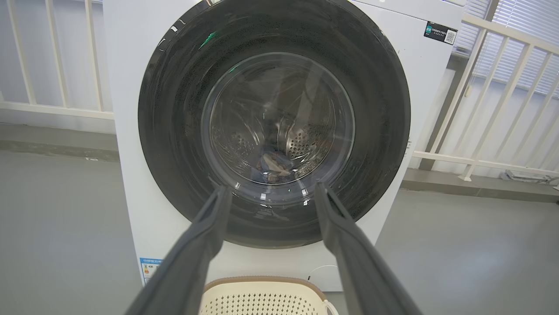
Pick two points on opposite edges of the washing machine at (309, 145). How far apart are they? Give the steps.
Real size ≈ 55.5 cm
Opposite edges: (118, 145), (414, 145)
Apparent size = 414 - 118 = 296 px
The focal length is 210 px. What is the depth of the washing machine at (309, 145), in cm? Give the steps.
Distance = focal length × real size / apparent size = 210 × 55.5 / 296 = 39.4 cm
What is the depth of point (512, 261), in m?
0.788
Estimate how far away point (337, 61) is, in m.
0.337
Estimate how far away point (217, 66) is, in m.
0.328
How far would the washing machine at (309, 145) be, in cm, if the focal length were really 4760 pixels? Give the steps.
Distance = focal length × real size / apparent size = 4760 × 55.5 / 296 = 892.5 cm
